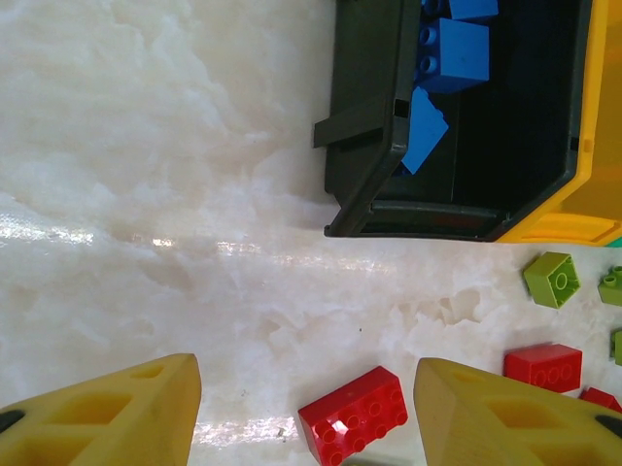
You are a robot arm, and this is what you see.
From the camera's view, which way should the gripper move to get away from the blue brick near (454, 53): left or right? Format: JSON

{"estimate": "left"}

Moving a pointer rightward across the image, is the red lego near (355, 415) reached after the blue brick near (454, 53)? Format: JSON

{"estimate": "no"}

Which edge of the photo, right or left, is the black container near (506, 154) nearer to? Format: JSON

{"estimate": "right"}

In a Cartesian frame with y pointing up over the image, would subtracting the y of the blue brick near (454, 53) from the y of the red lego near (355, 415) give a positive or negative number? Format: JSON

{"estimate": "negative"}

